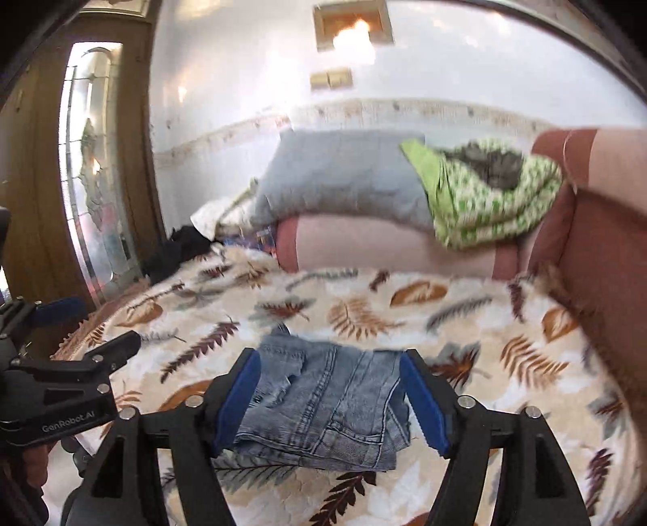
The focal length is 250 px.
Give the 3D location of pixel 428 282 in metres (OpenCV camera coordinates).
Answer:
(0.280, -0.010, 0.650)

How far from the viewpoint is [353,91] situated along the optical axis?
0.762m

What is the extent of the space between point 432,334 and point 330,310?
0.764 feet

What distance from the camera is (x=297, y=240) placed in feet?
2.603

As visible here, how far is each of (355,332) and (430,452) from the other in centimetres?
28.3

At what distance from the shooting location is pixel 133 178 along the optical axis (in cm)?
94.3

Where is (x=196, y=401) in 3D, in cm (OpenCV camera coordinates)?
(-5.1, 4.4, 7.8)

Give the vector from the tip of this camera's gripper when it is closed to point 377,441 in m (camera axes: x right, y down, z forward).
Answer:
(0.054, 0.136, 0.103)

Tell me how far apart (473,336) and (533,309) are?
0.240 m

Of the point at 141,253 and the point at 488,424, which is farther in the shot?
the point at 141,253

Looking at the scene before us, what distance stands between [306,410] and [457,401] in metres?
0.235

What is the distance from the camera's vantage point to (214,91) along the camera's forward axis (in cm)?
87.3

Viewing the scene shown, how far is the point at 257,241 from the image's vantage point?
0.843 metres

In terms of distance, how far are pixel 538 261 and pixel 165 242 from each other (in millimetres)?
1326

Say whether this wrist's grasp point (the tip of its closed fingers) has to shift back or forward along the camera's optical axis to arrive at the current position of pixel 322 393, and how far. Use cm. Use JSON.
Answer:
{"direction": "forward", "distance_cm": 17.6}

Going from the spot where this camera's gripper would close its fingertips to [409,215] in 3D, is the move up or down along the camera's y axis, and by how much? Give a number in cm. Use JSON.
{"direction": "up", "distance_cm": 23.6}

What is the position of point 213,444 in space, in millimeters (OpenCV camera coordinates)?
(-39, 54, 65)

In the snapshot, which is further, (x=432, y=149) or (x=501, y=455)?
(x=432, y=149)

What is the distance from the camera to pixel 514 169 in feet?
1.615

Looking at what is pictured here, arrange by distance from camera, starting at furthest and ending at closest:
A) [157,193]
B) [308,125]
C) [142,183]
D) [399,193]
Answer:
[157,193] > [142,183] > [308,125] > [399,193]

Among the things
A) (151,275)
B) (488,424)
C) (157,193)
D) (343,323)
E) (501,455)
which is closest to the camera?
(488,424)

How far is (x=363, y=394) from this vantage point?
0.295 metres

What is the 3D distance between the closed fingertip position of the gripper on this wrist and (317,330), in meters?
0.379

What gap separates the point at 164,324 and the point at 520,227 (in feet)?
3.268

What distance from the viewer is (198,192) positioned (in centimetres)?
115.3

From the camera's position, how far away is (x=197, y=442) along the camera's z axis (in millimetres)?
60

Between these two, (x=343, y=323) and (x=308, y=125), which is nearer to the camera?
(x=343, y=323)
